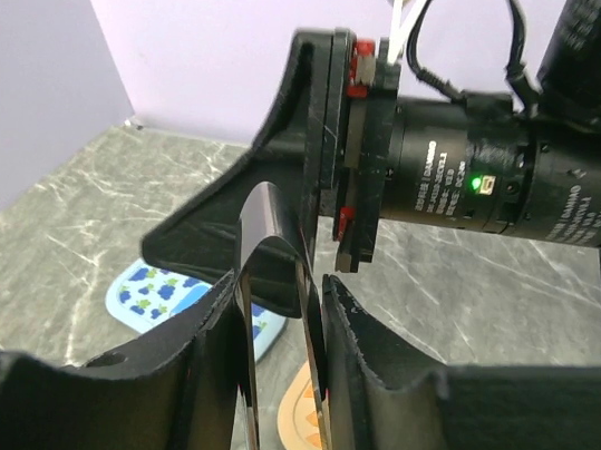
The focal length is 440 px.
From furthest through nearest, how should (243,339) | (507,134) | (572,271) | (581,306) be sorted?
1. (572,271)
2. (581,306)
3. (507,134)
4. (243,339)

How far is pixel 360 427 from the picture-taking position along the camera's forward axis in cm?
6.4

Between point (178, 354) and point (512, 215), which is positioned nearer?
point (178, 354)

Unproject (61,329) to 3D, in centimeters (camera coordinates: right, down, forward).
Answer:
(-23.4, 10.2, 42.5)

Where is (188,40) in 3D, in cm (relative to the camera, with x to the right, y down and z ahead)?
(-15.7, -26.0, 61.6)

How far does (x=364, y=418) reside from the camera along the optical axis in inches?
2.41

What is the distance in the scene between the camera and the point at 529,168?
16.9cm

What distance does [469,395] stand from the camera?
32 mm

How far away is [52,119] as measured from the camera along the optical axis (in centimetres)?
62.5

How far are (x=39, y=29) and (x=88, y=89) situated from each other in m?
0.106

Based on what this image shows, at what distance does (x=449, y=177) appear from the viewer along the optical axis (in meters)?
0.175

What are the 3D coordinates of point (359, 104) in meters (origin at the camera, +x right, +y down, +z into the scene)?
(0.022, -0.045, 0.163)

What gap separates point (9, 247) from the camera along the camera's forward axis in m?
0.520

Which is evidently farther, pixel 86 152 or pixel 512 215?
pixel 86 152

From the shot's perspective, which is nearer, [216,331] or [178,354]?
[178,354]

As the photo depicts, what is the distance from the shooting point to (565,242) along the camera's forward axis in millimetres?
186

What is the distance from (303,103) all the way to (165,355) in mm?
102

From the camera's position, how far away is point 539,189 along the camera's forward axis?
16.8 cm

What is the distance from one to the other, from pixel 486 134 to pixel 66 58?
64.1 centimetres

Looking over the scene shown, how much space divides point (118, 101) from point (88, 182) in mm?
186

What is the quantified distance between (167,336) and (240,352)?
0.145 feet

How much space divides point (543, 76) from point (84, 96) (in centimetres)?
66.8

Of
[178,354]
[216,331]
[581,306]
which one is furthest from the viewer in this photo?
[581,306]
